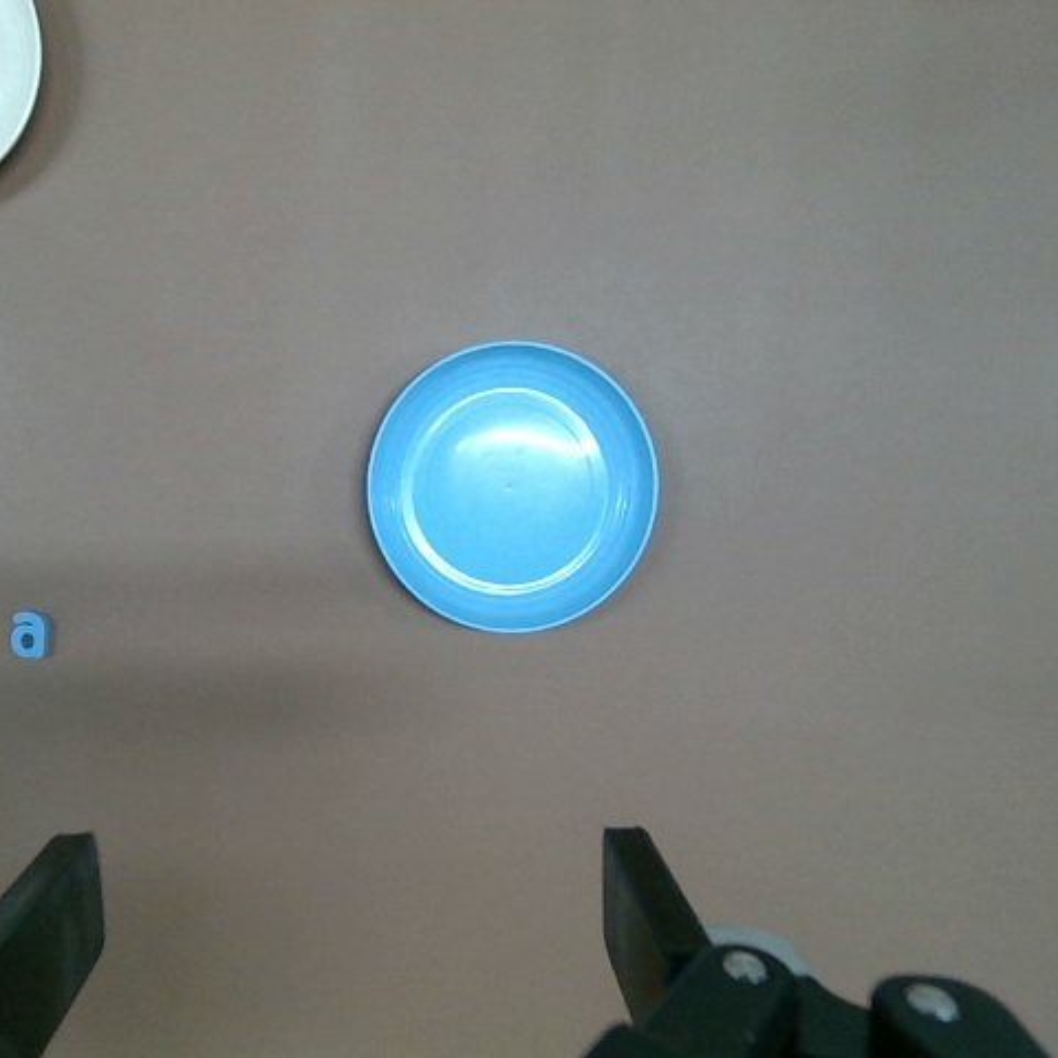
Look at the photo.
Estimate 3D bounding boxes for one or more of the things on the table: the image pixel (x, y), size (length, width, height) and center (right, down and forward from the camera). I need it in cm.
- blue plate: [514, 486], [19.3, 19.2, 1.8], [-1.2, -2.8, 59.6] cm

